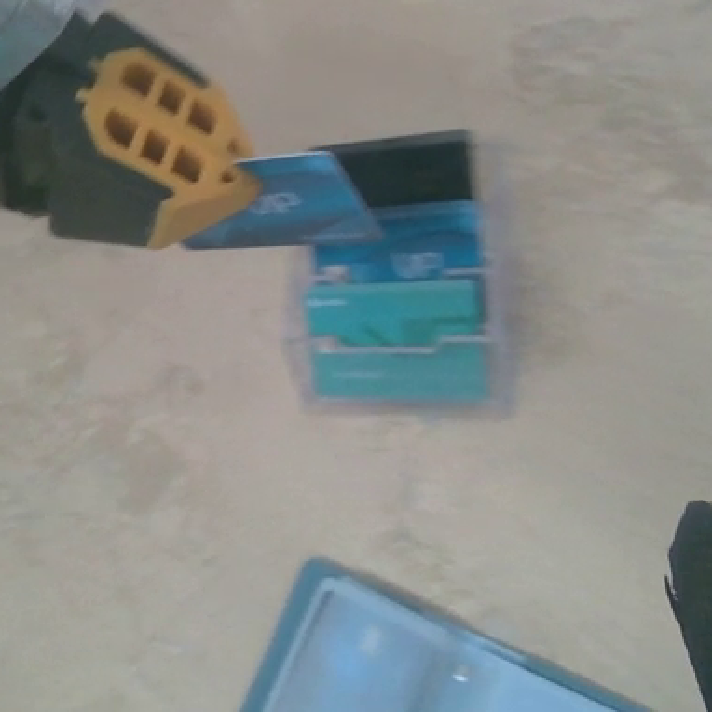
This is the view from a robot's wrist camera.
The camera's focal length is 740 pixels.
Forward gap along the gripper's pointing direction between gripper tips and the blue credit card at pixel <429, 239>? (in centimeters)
25.5
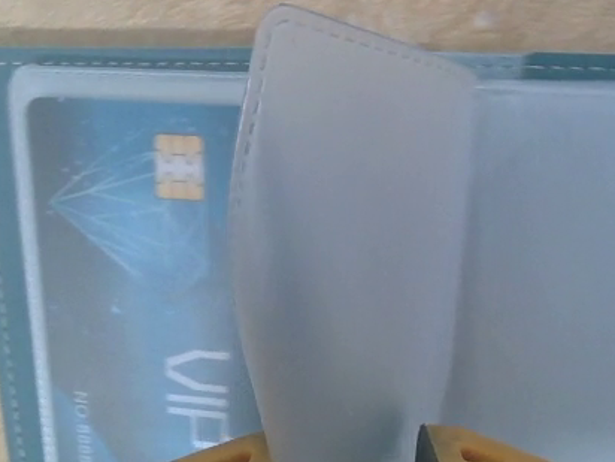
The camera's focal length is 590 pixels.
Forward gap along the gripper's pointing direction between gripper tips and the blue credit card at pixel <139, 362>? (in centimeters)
2.2
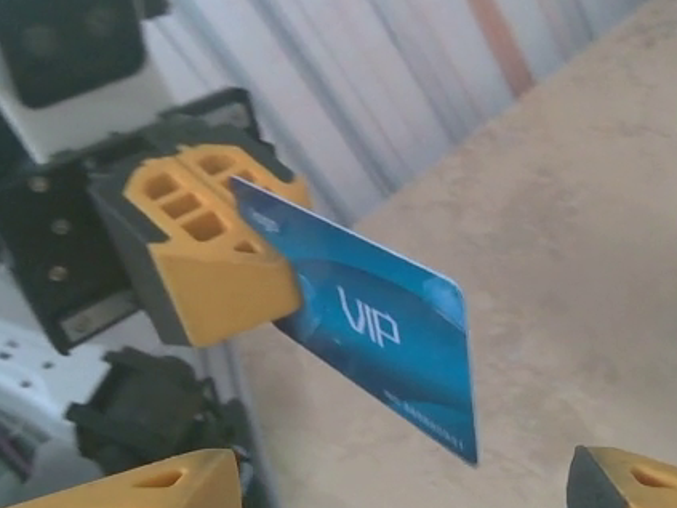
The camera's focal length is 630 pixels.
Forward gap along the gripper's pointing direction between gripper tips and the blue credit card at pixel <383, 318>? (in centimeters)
5.6
